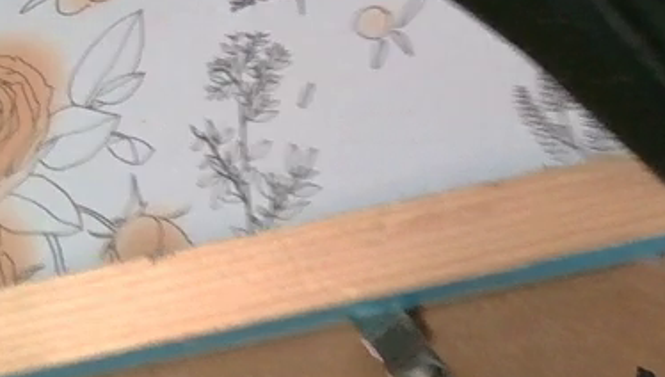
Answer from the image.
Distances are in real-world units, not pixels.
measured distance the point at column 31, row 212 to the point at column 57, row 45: 1.6 in
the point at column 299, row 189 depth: 5.9 in
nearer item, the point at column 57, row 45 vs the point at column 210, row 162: the point at column 210, row 162
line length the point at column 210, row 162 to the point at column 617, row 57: 3.5 in
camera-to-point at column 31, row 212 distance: 6.4 in
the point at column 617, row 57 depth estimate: 3.6 in
